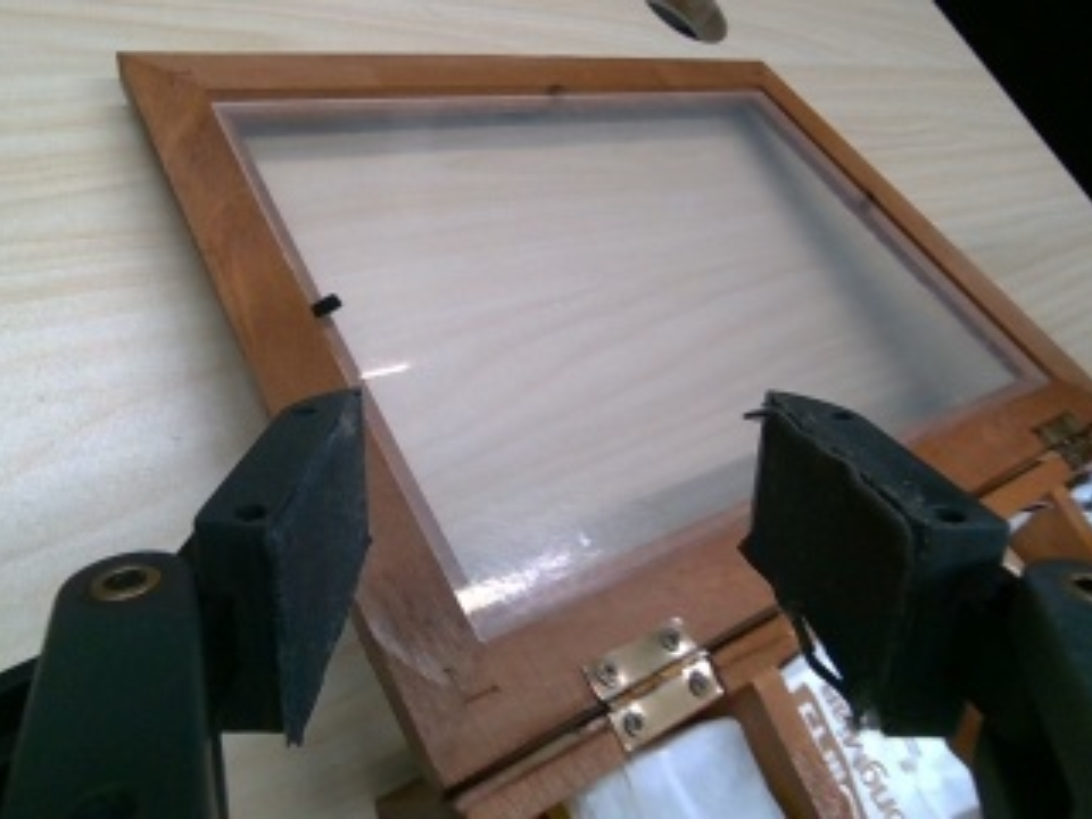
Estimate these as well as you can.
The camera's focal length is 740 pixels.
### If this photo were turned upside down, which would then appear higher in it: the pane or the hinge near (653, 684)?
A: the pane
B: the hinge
B

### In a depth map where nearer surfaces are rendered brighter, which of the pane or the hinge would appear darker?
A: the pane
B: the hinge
A

